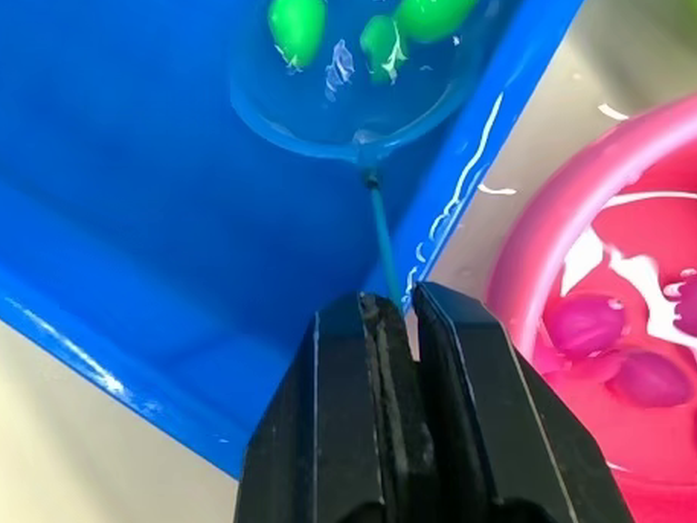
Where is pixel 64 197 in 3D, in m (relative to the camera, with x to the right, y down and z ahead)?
(-0.087, -0.020, 0.179)

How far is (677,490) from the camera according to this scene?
17.3 centimetres

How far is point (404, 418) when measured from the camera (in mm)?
66

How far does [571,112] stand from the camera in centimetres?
17.7

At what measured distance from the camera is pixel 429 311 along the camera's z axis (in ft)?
0.263

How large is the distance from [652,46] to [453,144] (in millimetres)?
105

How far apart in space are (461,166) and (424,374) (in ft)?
0.163

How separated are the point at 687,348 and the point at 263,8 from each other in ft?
0.510

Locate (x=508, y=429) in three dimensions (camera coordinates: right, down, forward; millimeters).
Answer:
(16, 17, 62)

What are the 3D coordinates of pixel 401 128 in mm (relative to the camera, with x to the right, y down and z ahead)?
(14, -36, 163)

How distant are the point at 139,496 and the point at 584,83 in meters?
0.195

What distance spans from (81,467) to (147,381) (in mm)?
113

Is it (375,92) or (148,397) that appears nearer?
(148,397)

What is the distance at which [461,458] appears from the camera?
0.062 meters

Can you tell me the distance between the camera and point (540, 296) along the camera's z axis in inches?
4.24

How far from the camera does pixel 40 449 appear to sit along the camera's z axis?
20.3 cm

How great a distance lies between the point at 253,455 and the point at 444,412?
0.071ft

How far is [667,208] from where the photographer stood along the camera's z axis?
0.555 feet

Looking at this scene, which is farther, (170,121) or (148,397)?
(170,121)

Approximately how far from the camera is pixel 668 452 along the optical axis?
17.5 centimetres

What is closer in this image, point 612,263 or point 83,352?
point 83,352
